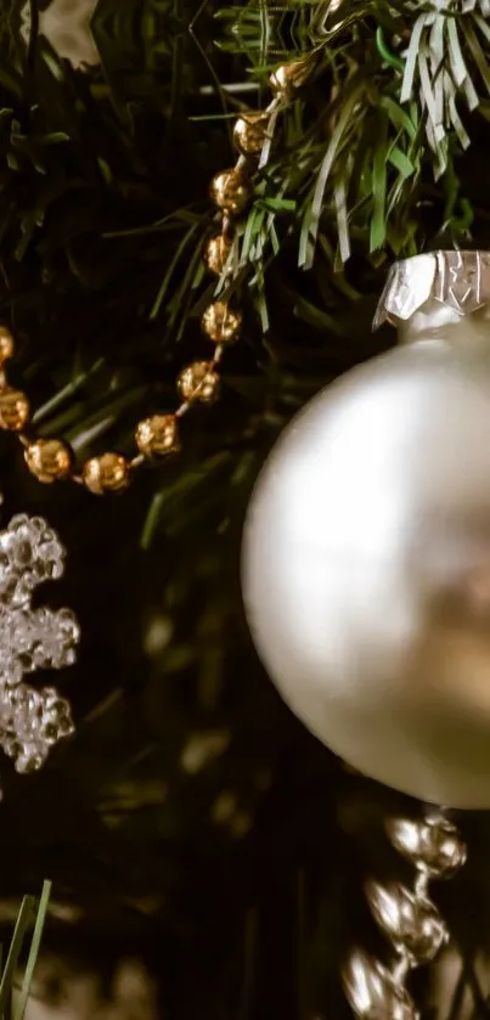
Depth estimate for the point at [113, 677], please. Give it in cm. It's roughly 20.8 cm from the lens.
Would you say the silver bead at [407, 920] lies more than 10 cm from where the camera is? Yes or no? Yes.
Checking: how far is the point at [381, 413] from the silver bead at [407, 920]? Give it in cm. Straight line: 7.1 cm.
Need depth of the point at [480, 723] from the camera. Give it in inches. Somewhere near 6.1 in.
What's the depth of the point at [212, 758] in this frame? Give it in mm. Around 206 mm.
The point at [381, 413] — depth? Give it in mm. Roughly 158 mm from the viewpoint.
